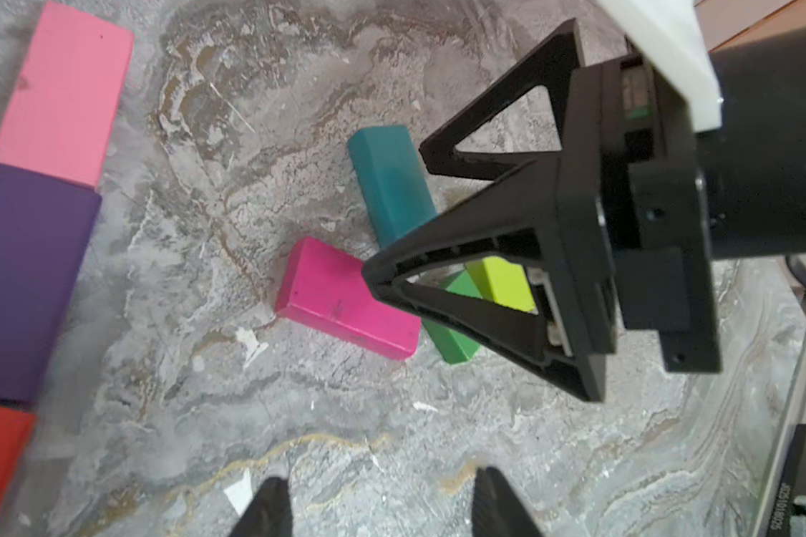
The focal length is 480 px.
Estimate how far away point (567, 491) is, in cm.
24.0
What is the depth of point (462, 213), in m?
0.139
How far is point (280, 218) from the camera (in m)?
0.201
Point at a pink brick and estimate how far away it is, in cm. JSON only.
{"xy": [326, 298], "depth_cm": 18.4}
